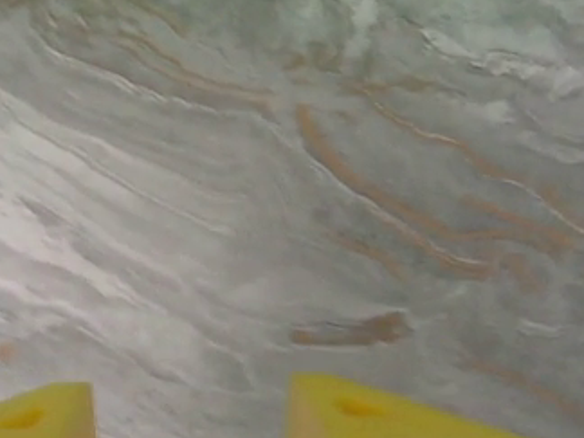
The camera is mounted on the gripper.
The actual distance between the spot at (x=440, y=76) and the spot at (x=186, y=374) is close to 3 in.
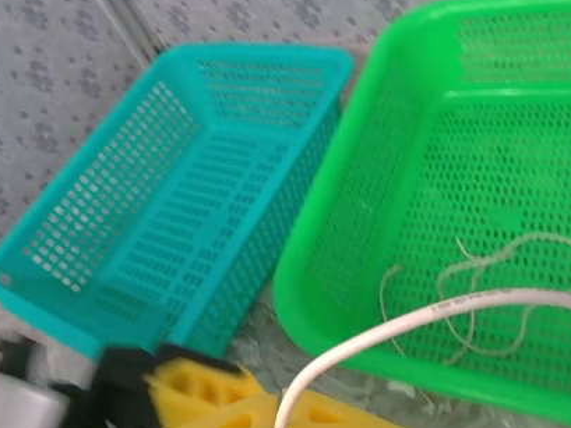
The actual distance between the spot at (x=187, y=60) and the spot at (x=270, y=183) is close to 10 in.
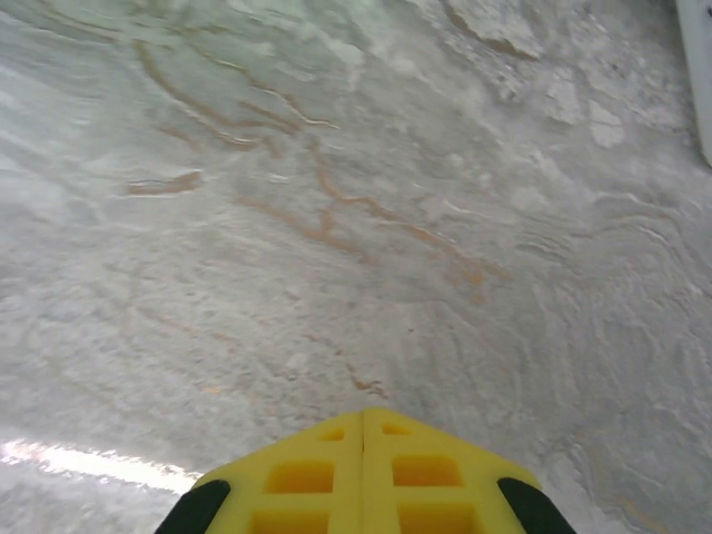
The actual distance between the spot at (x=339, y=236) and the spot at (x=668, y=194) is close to 4 in.
